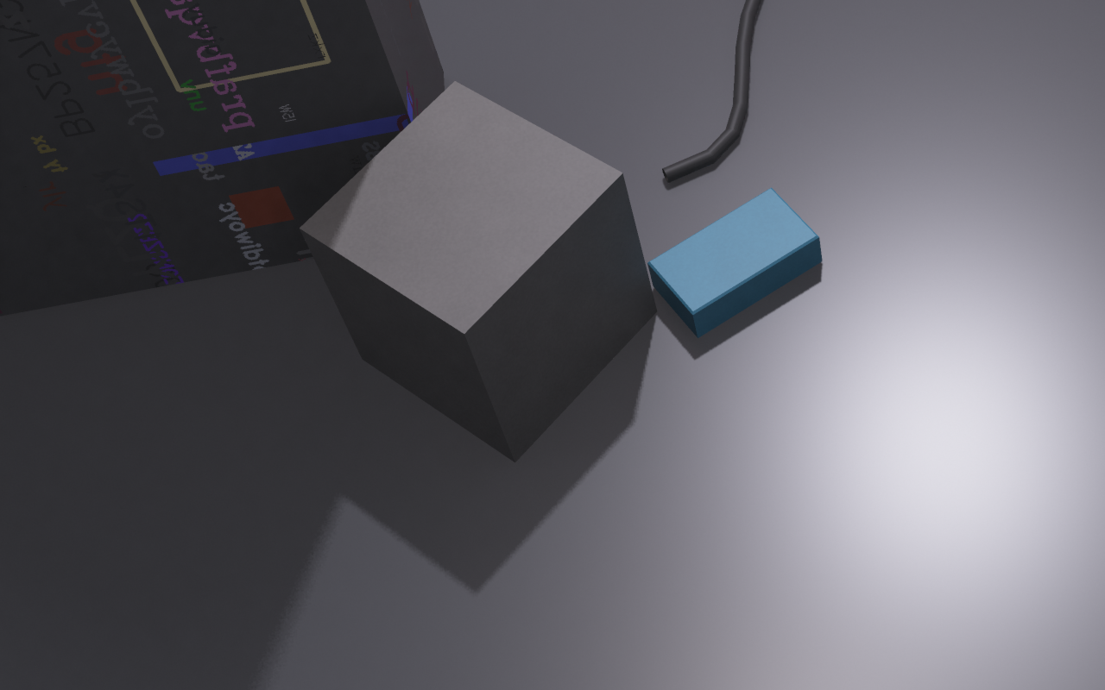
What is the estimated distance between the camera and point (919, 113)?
45.9cm

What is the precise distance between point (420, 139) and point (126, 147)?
70mm

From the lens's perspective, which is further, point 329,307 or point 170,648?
point 329,307

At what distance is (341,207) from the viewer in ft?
1.343

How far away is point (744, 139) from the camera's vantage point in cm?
46.5

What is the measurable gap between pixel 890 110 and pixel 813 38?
0.106 ft

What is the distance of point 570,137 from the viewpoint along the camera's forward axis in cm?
47.6

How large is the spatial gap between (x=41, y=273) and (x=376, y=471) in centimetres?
10.4

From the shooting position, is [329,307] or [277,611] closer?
[277,611]

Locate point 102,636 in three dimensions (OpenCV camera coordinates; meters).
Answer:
(-0.099, 0.065, 0.417)

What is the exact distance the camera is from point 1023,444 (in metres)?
0.401

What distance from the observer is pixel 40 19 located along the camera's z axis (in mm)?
398

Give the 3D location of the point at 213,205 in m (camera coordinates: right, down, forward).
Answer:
(-0.081, -0.033, 0.450)

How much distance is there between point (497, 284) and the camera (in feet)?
1.275

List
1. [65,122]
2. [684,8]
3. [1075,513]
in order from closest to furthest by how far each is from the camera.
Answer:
[1075,513] → [65,122] → [684,8]

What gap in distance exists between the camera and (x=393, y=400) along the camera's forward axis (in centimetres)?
44.0

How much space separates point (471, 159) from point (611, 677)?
115mm
